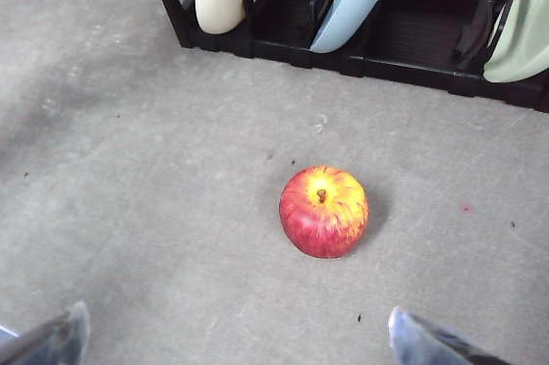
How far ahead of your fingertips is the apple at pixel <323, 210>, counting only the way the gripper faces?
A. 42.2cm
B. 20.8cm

B. 20.8cm

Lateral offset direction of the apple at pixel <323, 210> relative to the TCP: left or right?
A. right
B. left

A. right

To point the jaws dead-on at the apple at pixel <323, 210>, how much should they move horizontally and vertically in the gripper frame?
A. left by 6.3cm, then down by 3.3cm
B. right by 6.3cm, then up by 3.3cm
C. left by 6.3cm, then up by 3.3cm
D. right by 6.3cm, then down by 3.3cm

D. right by 6.3cm, then down by 3.3cm

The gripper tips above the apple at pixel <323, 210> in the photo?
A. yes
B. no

B. no

